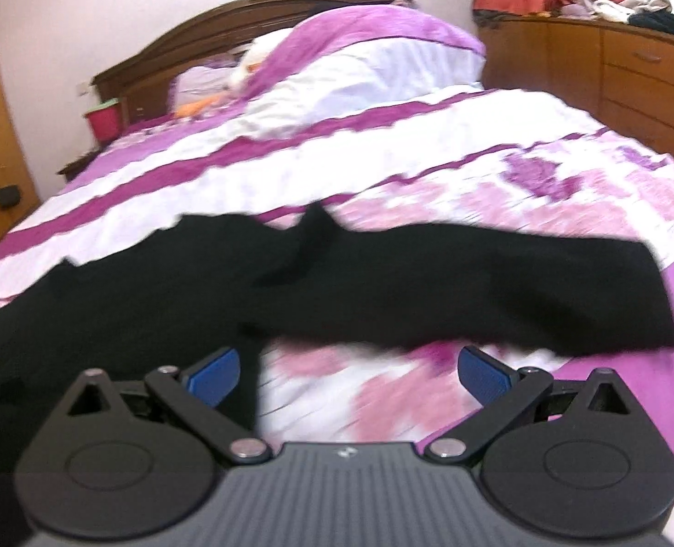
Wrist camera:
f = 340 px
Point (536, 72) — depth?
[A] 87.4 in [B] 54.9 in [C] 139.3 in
B
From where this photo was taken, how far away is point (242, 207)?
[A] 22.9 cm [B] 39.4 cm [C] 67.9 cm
B
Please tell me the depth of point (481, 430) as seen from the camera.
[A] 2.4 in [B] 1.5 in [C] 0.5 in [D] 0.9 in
A
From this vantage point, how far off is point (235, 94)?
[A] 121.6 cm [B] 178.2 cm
A
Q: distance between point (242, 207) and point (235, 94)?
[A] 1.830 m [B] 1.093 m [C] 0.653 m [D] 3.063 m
B
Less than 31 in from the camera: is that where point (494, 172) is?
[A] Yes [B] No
A
